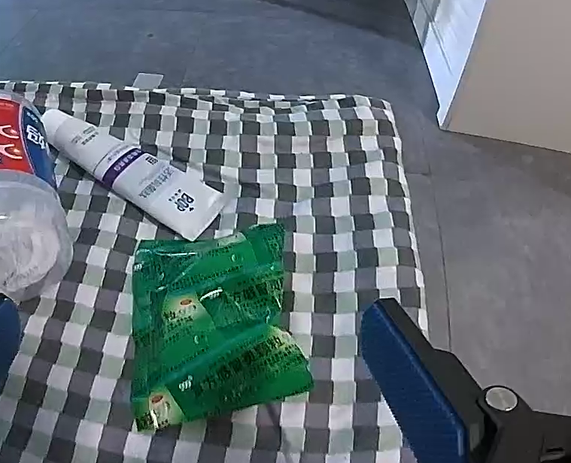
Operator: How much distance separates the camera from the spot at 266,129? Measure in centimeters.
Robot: Maybe 25.5 centimeters.
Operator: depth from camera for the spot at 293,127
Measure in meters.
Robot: 0.256 meters.
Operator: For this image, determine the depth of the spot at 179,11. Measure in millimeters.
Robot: Roughly 1311 millimeters from the viewpoint.
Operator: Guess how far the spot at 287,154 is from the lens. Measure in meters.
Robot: It's roughly 0.249 meters from the lens.
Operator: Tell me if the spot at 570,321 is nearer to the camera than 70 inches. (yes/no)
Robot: yes
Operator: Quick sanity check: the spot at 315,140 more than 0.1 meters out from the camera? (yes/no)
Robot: yes
